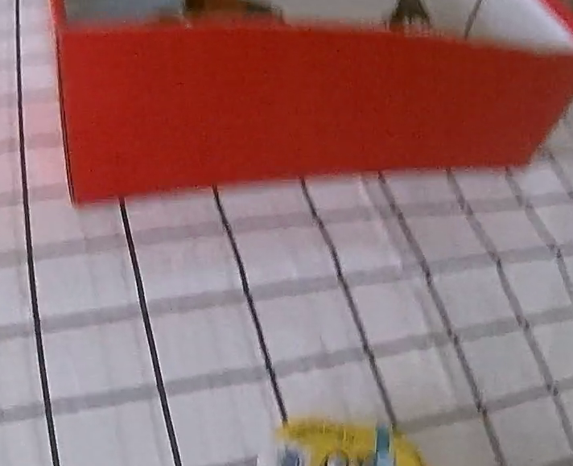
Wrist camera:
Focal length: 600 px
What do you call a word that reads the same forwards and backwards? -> A palindrome
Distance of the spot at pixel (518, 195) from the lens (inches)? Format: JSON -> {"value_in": 13.6}
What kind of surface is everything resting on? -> A white checked cloth
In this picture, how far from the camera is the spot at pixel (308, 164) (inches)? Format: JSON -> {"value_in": 11.7}
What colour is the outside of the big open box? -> The outside of the box is red.
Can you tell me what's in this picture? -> A red open box with a few partly hidden things inside sits on a white checked cloth, with a mostly yellow object cut off at the bottom edge.
